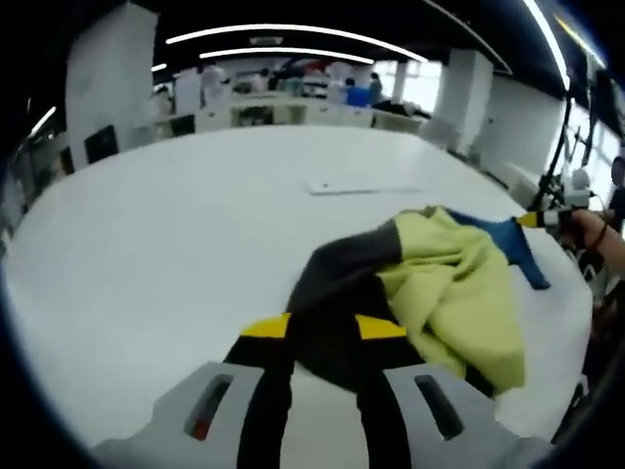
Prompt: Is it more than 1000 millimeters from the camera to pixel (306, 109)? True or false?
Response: true

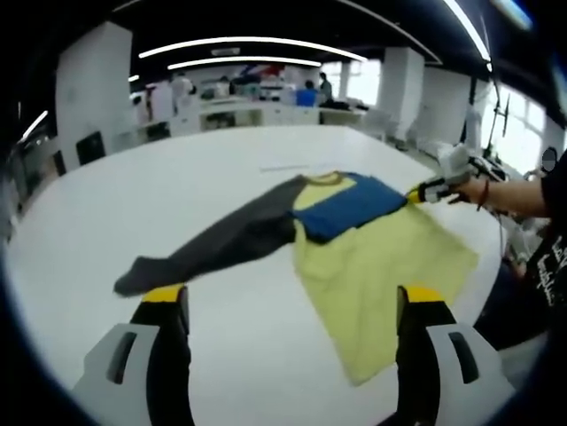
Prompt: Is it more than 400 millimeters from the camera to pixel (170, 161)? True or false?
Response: true

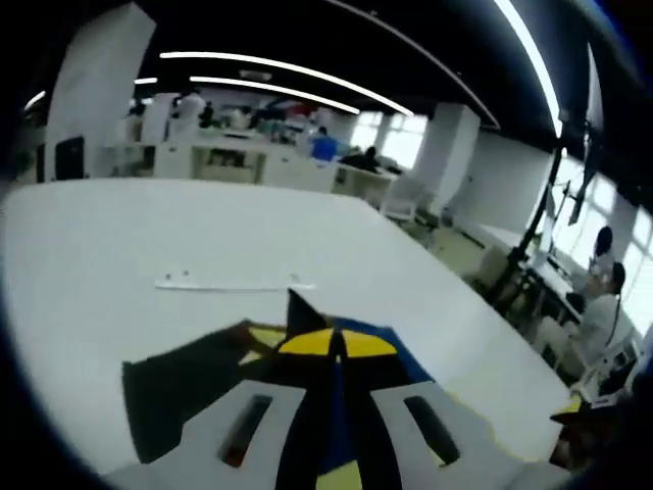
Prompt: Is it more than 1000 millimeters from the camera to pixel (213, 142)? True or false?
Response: true

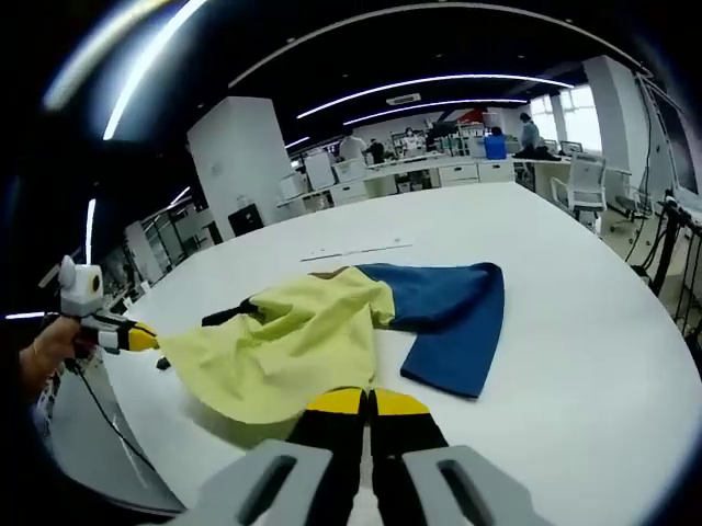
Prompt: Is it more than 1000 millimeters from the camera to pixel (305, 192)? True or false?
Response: true

